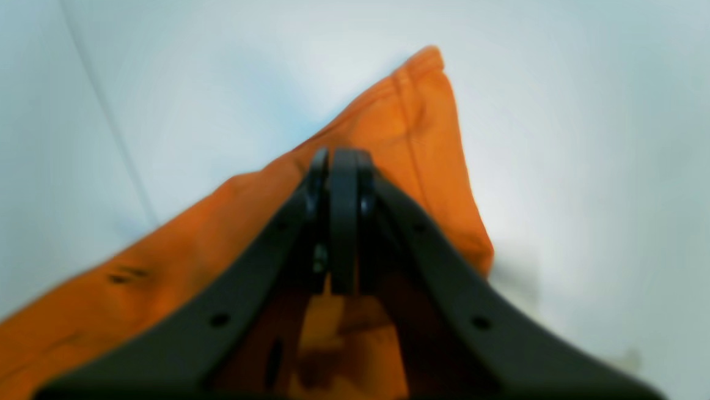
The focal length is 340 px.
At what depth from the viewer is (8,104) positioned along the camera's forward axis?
19.5cm

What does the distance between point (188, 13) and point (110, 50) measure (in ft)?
0.17

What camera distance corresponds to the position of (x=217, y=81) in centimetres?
17.9

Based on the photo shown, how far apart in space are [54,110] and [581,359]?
0.26 meters

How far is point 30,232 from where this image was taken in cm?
19.3

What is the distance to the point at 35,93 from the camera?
0.19 m

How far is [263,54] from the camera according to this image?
6.93 inches

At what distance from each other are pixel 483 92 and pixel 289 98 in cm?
9.7

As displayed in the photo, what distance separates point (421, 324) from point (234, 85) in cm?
15.9

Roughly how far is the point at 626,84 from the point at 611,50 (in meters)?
0.02

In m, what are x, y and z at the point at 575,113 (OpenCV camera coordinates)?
(0.103, -0.041, 0.159)

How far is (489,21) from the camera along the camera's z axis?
0.16 meters

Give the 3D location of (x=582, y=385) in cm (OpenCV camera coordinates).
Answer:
(3.1, 2.5, 4.6)

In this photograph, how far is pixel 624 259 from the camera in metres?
0.16

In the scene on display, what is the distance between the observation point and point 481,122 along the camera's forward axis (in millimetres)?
163

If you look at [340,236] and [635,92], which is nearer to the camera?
[340,236]

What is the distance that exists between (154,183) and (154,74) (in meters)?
0.06

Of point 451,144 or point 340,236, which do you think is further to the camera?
point 451,144

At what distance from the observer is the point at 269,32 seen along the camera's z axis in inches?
6.92

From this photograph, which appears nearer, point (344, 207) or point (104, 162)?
point (344, 207)

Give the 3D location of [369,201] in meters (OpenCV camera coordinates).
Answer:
(0.004, 0.000, 0.094)
